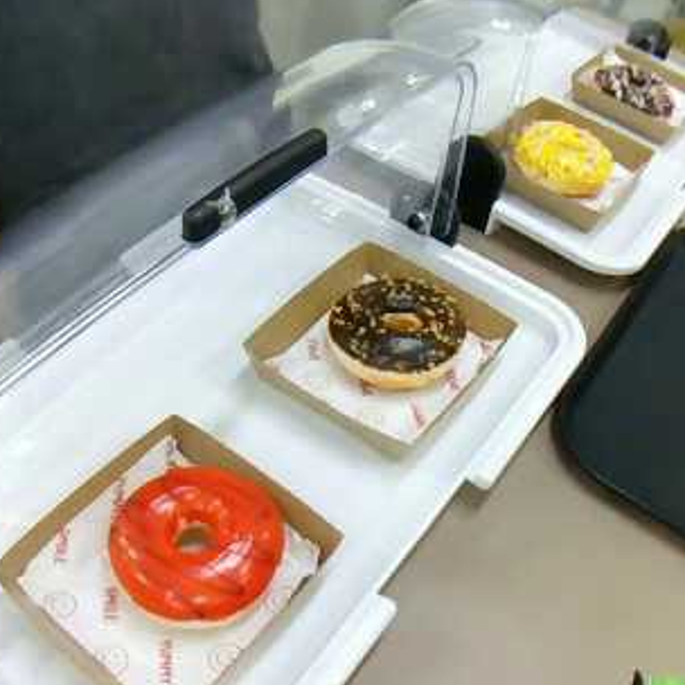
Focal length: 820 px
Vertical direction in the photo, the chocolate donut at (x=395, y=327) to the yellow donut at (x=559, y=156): up.
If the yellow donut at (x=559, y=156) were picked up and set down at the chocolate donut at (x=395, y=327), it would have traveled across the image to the left.
